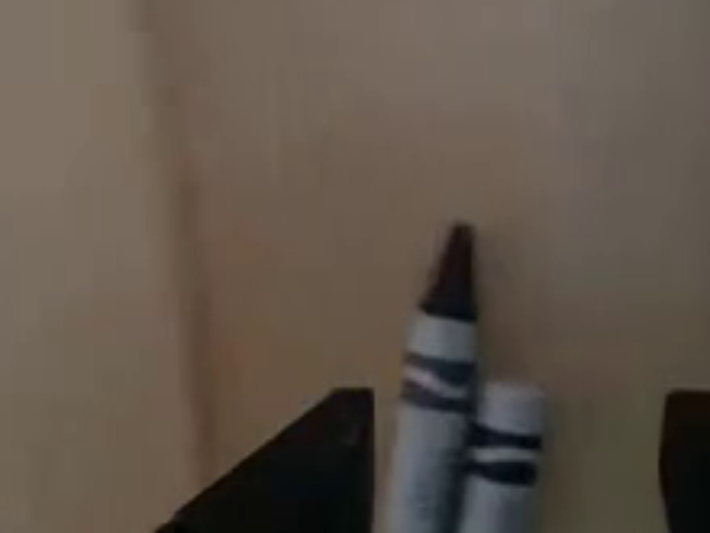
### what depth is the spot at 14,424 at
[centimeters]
The spot at 14,424 sits about 13.7 centimeters away.

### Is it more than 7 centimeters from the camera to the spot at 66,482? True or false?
true

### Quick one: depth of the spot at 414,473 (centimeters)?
Its depth is about 12.8 centimeters.

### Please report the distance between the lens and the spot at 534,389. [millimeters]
131 millimeters or so.

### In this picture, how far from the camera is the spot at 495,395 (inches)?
Its depth is about 5.0 inches.

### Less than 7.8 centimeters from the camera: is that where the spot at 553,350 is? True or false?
false

